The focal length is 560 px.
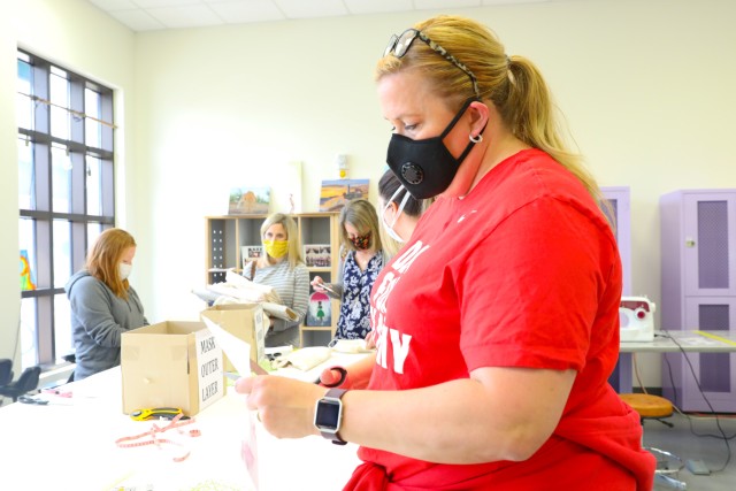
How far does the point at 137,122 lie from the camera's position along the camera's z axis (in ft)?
17.9

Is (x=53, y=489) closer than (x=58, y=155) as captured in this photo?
Yes

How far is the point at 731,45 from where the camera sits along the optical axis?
4.68 meters

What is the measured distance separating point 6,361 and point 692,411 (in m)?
4.81

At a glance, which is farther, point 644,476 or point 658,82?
point 658,82

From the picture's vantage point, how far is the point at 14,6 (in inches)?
155

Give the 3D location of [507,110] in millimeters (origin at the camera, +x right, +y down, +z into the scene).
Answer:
(219, -211, 878)

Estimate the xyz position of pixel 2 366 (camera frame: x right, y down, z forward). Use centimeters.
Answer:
(-210, 69, 322)

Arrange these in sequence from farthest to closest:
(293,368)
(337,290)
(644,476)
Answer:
1. (337,290)
2. (293,368)
3. (644,476)

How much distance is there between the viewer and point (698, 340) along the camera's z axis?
337 cm

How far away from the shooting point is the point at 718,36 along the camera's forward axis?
4.69 meters

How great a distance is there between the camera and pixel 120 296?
316 cm

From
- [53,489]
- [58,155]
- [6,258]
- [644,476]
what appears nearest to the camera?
[644,476]

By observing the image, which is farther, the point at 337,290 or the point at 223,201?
the point at 223,201

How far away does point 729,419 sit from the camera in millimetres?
4266

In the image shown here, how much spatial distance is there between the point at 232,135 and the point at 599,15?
11.3ft

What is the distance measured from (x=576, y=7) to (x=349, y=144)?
90.3 inches

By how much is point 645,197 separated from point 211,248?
12.5ft

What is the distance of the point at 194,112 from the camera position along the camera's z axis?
536 cm

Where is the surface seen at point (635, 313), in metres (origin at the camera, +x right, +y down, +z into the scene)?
(1.60, 0.41, 3.37)

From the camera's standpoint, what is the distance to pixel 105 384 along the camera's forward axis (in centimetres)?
208

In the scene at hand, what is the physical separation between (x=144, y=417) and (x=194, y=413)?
0.46ft

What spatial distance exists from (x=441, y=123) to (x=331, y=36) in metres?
4.67
